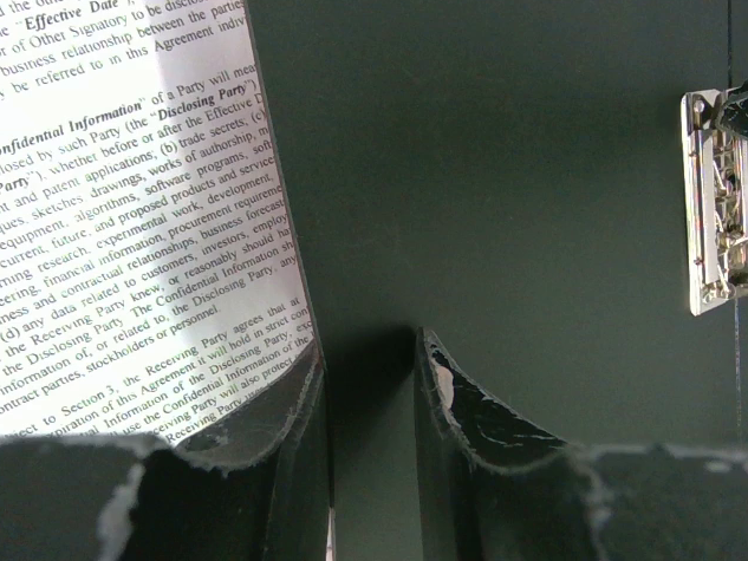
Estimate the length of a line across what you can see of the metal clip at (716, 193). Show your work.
Physical size ≈ 9.7 cm
Edges: (712, 90), (722, 302)
Size in pixels = √((722 − 712)² + (302 − 90)²) = 212 px
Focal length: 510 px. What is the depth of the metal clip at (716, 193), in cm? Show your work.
Distance = focal length × physical size ÷ size in pixels = 510 × 9.7 ÷ 212 = 23.3 cm
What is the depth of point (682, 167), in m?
0.218
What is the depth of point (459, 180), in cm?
16.6
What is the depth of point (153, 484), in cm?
3.5
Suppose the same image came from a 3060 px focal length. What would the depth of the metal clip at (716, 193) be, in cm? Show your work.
Distance = focal length × physical size ÷ size in pixels = 3060 × 9.7 ÷ 212 = 140.0 cm
